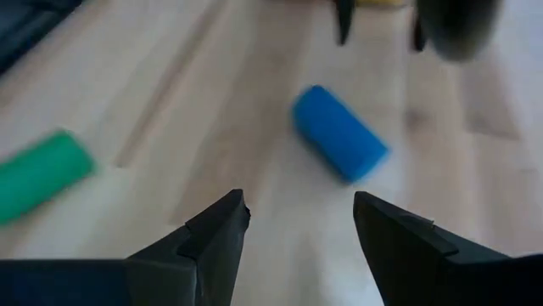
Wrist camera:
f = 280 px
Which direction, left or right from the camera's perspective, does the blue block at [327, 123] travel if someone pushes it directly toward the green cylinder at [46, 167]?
left
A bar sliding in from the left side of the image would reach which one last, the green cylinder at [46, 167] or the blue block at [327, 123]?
the blue block
